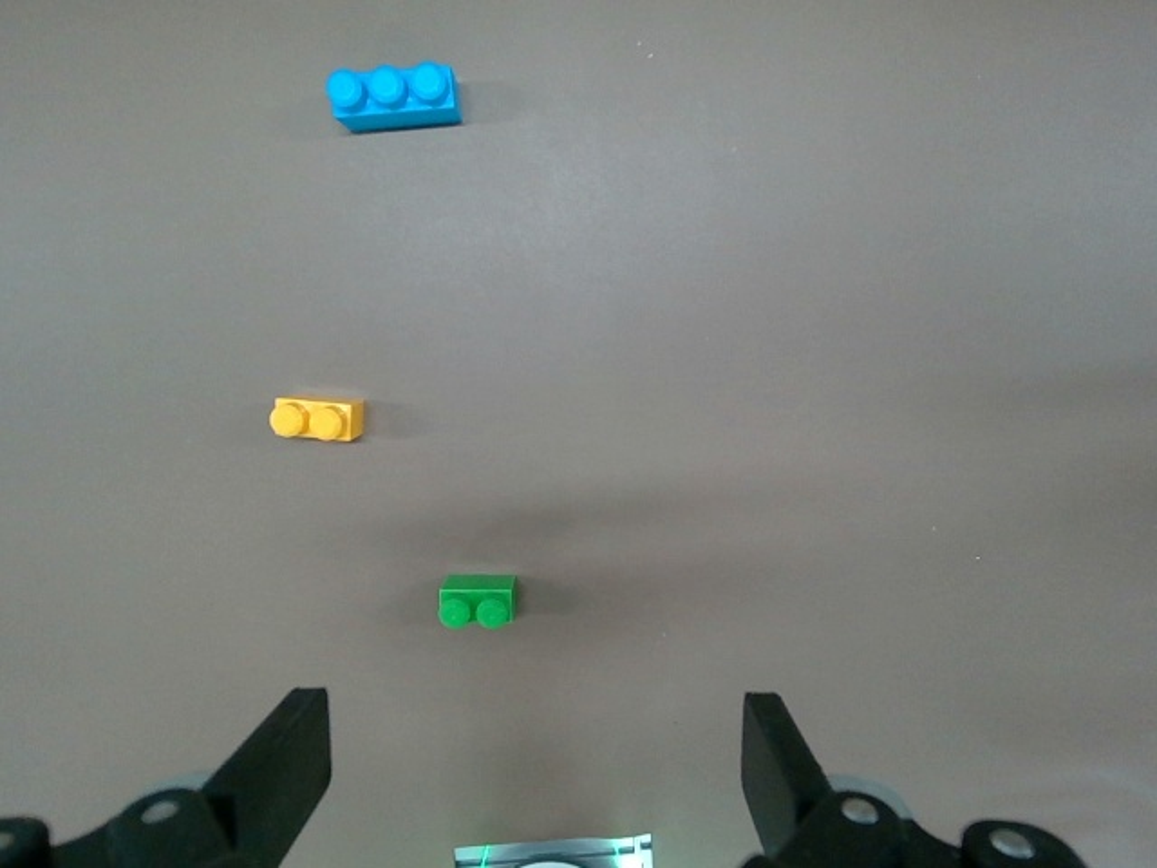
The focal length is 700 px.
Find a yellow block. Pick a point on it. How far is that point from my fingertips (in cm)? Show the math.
Where the fingertips would meet: at (540, 706), depth ~ 16.4 cm
Yellow block: at (335, 420), depth ~ 57.0 cm
Ahead = object depth - fingertip depth = 57.0 - 16.4 = 40.6 cm
Right of the fingertips ~ -19.2 cm
Down from the fingertips ~ -8.0 cm
Total distance = sqrt(ahead**2 + right**2 + down**2) = sqrt(40.6**2 + (-19.2)**2 + (-8.0)**2) = 45.6 cm
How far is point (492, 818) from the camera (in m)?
0.688
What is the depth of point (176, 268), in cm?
59.1
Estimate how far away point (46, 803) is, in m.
0.672
